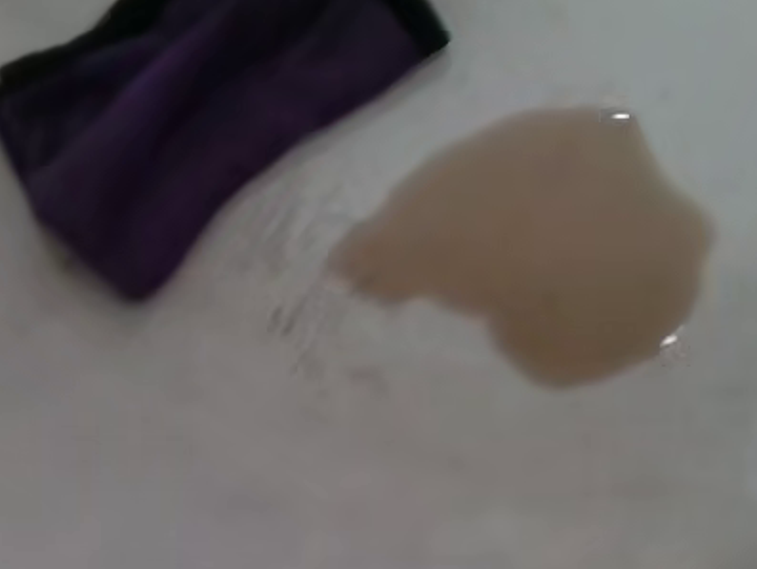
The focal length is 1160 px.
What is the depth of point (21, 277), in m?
0.362
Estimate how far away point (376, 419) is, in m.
0.333
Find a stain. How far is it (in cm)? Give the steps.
Position in the image: (548, 228)
Edge pixels: (451, 147), (610, 374)
Span in pixels = √((610 − 451)² + (374 − 147)²) = 277 px
Actual span ≈ 8.4 cm
Distance from the camera = focal length × actual span / span in pixels = 1160 × 8.4 / 277 = 35.2 cm
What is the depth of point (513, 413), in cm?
32.8
